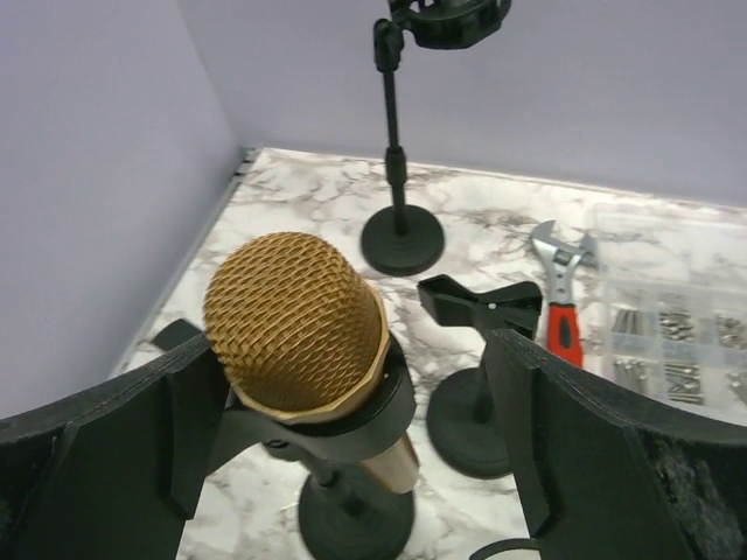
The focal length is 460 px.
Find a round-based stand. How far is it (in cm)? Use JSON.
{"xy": [411, 253], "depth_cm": 57.0}
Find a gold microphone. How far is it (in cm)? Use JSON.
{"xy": [297, 329], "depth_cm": 11.2}
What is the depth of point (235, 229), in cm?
64.5
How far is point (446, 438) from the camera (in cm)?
44.2
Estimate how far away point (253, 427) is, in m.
0.155
